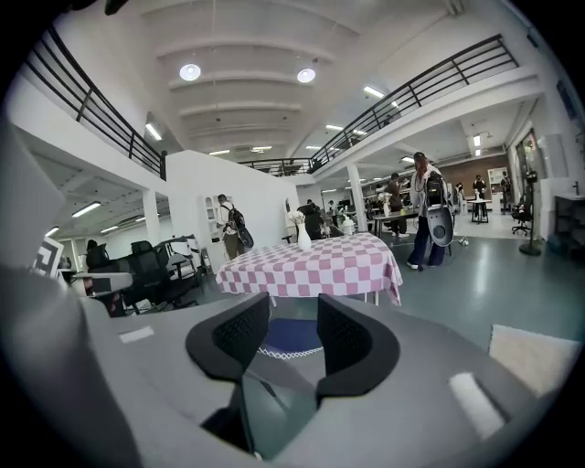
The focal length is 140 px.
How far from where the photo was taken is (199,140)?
5.321m

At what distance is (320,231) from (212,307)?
93.50 inches

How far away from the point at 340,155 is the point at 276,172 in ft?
9.152

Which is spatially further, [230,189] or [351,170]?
[351,170]

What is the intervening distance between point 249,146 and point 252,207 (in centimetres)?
433.3

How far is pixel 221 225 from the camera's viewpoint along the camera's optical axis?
2.842 m

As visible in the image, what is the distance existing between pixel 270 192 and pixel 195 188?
209.2cm

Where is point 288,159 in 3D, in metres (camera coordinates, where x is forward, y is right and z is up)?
(5.837, -0.110, 3.133)

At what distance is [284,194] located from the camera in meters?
4.268

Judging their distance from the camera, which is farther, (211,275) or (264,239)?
(264,239)

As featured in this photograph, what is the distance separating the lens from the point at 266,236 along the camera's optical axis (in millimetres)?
3795

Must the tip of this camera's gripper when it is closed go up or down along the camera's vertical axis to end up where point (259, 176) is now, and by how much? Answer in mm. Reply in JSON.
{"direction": "up", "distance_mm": 1610}

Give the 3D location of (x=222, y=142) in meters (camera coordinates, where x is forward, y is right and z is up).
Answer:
(5.668, -3.322, 4.227)

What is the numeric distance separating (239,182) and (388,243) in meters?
4.149

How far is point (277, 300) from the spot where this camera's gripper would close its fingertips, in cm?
179.1

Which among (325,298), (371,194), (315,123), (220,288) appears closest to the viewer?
(325,298)

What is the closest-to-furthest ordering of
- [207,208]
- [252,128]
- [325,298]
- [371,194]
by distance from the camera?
[325,298] → [207,208] → [371,194] → [252,128]

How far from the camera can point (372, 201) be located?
13.228ft

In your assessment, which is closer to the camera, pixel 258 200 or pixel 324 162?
pixel 258 200

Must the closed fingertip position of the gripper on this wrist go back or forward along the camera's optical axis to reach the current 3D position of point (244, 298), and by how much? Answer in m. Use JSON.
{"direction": "back", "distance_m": 0.023}

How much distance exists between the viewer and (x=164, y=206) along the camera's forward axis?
3.488 meters

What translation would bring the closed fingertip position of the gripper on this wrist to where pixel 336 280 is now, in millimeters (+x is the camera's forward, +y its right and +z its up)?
(608, 261, -231)

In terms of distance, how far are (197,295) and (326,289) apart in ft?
7.785

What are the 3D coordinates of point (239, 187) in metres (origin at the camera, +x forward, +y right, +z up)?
(3.570, -1.394, 1.125)

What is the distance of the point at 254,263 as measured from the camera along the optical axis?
0.936 meters

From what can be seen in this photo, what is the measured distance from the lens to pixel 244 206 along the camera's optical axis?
11.707 ft

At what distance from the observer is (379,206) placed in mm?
3786
